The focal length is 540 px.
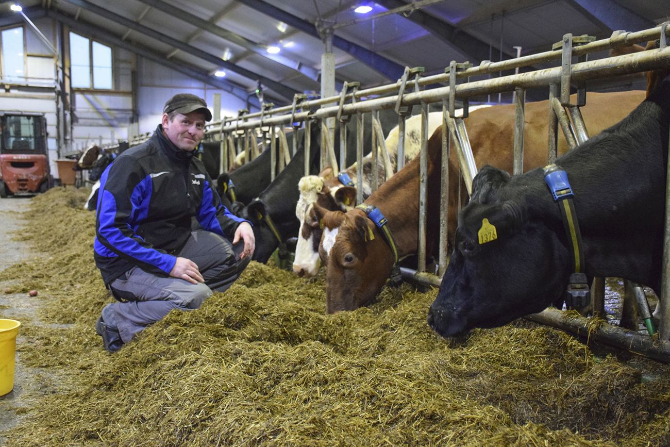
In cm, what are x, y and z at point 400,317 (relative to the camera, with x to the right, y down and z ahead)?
(44, 62, 361)

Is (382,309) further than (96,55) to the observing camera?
No

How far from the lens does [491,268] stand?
7.63 feet

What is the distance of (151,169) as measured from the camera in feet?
11.6

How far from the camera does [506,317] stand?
2422mm

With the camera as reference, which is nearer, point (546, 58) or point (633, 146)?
point (633, 146)

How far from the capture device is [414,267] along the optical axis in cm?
495

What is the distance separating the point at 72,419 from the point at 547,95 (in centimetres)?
1373

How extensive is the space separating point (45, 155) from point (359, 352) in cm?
2315

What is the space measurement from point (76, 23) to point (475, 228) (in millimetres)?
31242

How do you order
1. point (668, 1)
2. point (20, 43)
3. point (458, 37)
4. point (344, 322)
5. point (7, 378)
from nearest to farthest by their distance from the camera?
point (7, 378), point (344, 322), point (668, 1), point (458, 37), point (20, 43)

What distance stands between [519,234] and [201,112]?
232 centimetres

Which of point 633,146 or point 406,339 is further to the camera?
point 406,339

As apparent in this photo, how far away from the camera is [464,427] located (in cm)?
205

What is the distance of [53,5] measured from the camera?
27.7 m

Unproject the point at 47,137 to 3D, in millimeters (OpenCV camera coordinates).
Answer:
(-13861, -4127, 26188)

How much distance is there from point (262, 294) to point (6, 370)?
1.65 m

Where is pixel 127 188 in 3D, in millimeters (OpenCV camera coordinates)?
(-1290, -217, 3367)

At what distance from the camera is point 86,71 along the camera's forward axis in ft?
96.8

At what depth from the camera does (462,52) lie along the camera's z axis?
13312 mm

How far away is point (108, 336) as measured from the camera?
11.6ft

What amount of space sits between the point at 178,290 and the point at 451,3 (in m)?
10.3

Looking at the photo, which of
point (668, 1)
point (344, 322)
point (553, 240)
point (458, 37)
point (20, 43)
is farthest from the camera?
point (20, 43)
